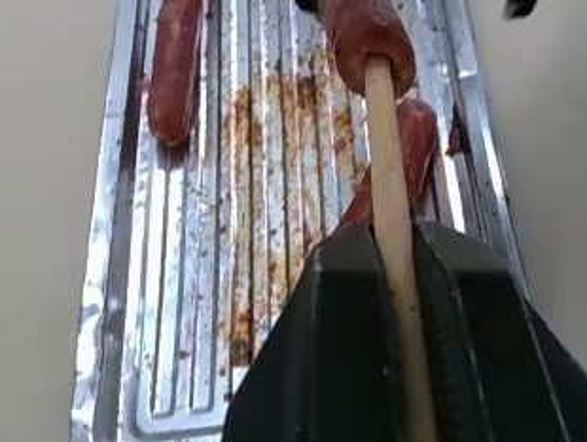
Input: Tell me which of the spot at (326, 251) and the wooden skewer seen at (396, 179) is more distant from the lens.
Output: the wooden skewer seen at (396, 179)
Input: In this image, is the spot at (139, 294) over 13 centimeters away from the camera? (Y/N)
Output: Y
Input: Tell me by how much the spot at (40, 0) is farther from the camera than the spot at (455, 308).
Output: 28.4 centimeters
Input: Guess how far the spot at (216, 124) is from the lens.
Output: 27.6 centimeters
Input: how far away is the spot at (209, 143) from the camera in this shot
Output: 27.3 centimeters
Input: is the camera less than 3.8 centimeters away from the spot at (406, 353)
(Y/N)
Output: N
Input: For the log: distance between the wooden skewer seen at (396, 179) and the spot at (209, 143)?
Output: 17.7 centimeters
